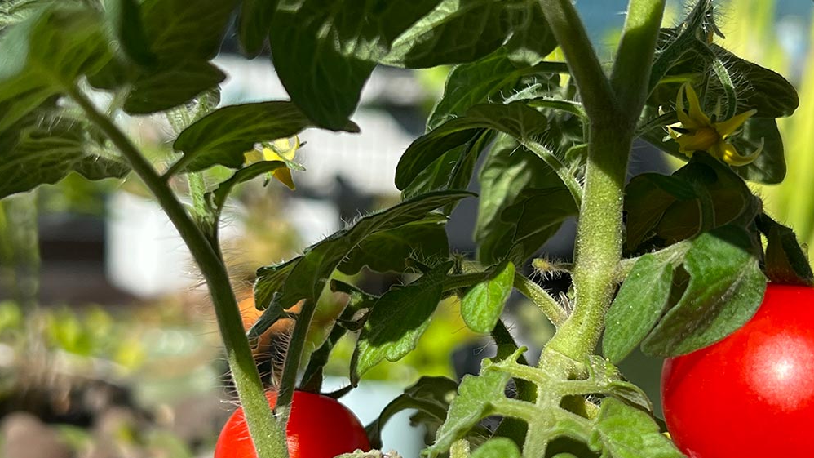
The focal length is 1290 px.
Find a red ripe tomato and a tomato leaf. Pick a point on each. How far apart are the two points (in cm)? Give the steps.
Red ripe tomato: pixel (795, 402), depth ≈ 16.5 cm
Tomato leaf: pixel (340, 251), depth ≈ 17.4 cm
Gap across the image ≈ 6.2 cm
Depth gap = 17.4 - 16.5 = 0.9 cm
Distance = sqrt(gap across the image^2 + depth gap^2) = sqrt(6.2^2 + 0.9^2) = 6.3 cm
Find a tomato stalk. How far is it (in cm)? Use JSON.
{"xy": [243, 381], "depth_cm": 17.3}
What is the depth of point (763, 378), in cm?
16.6
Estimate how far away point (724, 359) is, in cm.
16.9
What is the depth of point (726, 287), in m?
0.157
